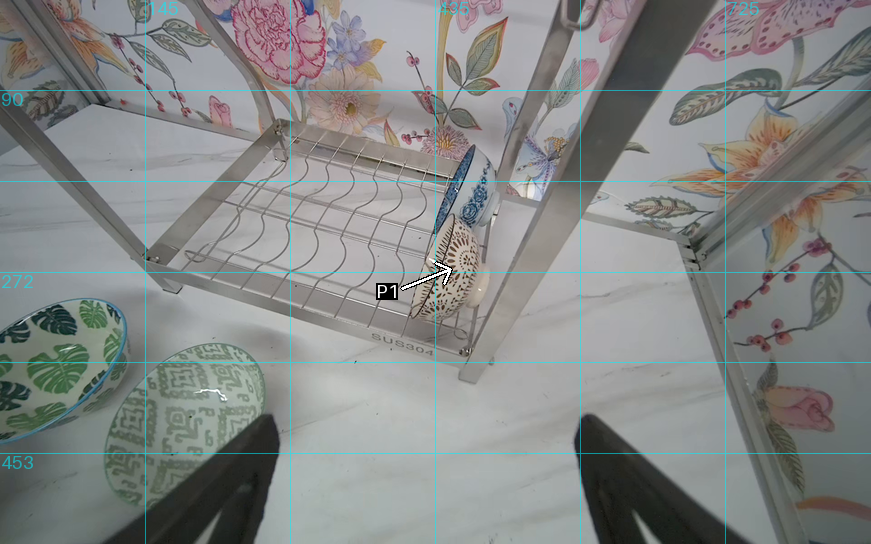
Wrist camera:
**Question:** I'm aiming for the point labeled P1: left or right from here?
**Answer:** Right.

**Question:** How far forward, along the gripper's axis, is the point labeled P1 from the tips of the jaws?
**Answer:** 0.181 m.

